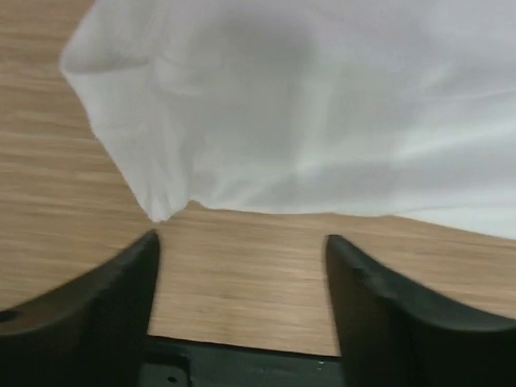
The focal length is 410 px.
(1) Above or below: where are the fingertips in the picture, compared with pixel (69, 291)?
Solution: In the picture, the fingertips are above pixel (69, 291).
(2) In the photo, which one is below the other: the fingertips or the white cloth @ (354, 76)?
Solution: In the photo, the fingertips are below the white cloth @ (354, 76).
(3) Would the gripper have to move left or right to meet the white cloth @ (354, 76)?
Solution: Looks like right.
